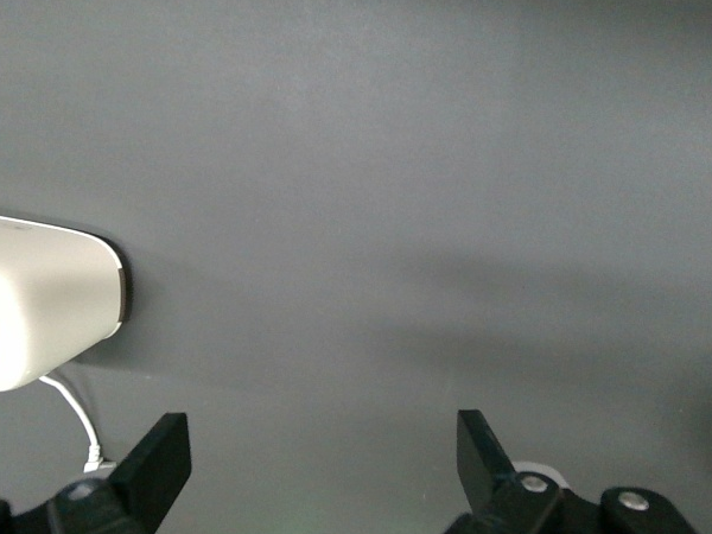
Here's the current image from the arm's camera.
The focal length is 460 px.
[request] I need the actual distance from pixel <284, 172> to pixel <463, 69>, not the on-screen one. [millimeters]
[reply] 212 mm
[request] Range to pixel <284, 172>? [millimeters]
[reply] 502 mm
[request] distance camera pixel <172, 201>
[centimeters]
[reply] 52.5 cm
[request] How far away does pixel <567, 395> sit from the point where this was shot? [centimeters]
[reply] 52.6 cm
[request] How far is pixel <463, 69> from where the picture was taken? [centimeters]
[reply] 45.3 cm
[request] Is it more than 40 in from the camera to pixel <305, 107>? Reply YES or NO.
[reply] NO
